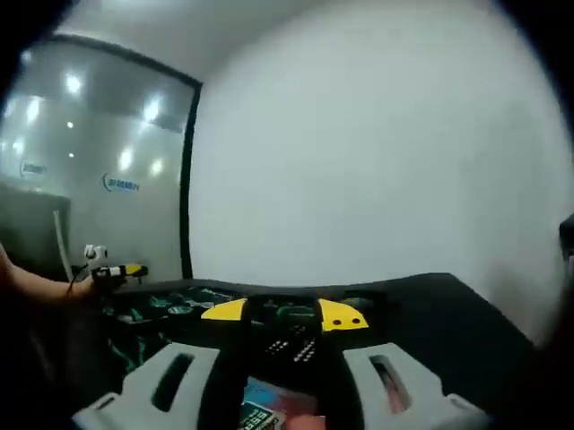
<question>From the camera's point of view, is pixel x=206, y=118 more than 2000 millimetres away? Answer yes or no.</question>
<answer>no</answer>
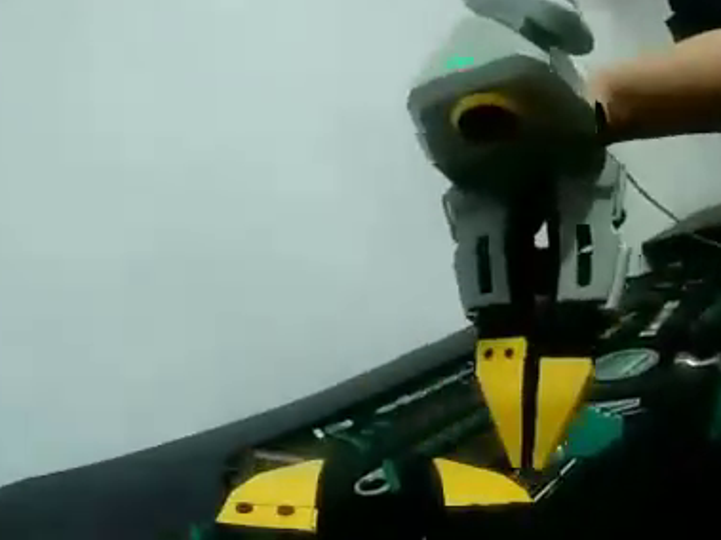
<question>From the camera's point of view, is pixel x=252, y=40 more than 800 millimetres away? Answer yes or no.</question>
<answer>no</answer>
